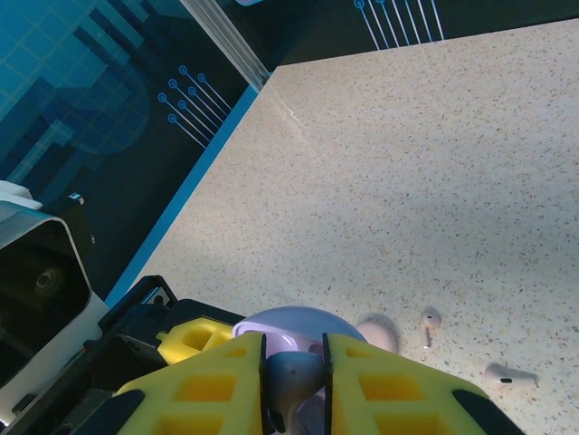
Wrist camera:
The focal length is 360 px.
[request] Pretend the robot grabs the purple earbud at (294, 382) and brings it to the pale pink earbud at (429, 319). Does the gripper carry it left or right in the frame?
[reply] right
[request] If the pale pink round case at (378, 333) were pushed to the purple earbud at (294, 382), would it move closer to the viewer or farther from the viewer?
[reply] closer
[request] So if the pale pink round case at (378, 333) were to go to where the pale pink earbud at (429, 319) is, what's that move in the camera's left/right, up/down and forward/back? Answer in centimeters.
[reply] right 4.3 / up 1.6 / back 1.0
